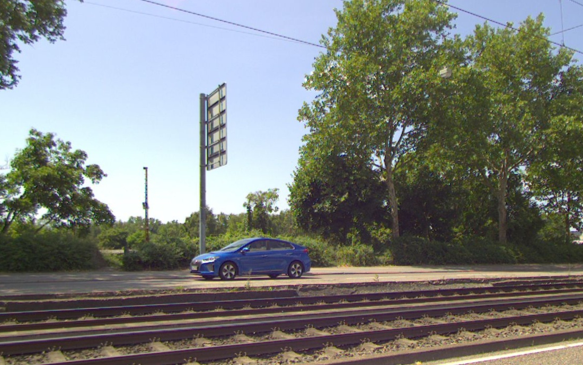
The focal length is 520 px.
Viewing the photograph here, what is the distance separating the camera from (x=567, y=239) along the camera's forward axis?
4150 centimetres

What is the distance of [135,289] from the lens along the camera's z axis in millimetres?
11163

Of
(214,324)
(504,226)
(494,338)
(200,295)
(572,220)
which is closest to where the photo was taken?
(494,338)

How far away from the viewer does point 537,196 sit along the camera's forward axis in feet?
141

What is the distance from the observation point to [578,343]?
7.23m

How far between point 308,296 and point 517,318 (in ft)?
15.9

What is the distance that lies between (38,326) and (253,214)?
84.6ft

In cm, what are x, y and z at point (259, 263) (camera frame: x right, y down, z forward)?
(-110, 272, 1808)

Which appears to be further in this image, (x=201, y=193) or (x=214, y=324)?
(x=201, y=193)

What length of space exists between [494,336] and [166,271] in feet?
46.2

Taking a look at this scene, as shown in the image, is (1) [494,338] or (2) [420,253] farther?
(2) [420,253]

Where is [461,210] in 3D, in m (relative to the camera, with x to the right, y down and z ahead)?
(13.57, 2.22, 41.66)

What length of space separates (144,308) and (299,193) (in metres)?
23.1

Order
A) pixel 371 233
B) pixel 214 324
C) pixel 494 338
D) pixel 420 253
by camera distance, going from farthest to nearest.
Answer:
pixel 371 233, pixel 420 253, pixel 214 324, pixel 494 338

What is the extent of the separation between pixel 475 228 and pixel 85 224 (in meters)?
27.9

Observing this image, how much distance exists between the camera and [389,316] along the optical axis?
9.58 meters

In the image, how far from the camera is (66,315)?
824 cm

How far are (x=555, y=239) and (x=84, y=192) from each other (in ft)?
116

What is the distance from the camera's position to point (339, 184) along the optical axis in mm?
31760

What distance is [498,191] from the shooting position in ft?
125

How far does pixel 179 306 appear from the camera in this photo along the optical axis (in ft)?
34.9

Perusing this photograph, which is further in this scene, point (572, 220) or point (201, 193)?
point (572, 220)

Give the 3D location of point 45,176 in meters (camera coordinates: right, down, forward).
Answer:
(-12.99, -0.27, 27.75)
